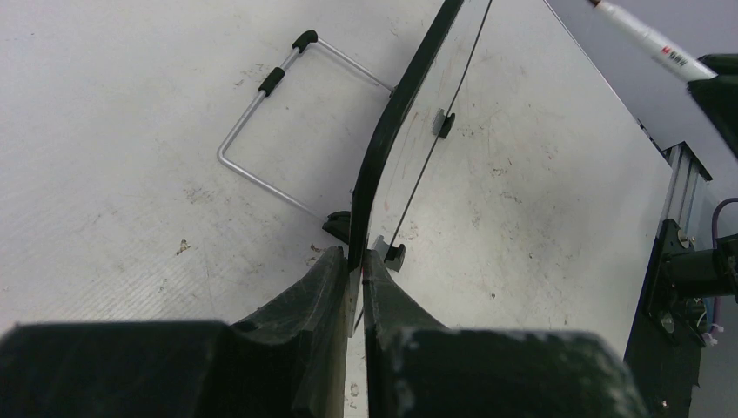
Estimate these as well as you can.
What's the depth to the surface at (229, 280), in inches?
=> It's 10.2 in away.
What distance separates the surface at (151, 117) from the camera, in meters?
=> The camera is 0.266 m from the surface at (151, 117).
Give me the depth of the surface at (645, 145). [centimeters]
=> Approximately 63.3 cm.
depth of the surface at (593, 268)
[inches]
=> About 18.3 in.
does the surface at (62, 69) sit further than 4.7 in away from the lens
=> yes
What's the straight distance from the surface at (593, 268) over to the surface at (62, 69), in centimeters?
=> I'd say 55.7 cm.
